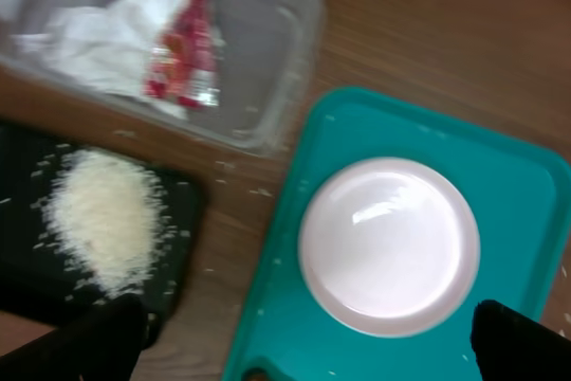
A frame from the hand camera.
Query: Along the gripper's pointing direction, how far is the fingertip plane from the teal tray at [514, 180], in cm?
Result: Approximately 27.8 centimetres
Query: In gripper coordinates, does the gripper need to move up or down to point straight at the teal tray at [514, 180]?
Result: Down
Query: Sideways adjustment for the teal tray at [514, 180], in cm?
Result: Right 22.8 centimetres
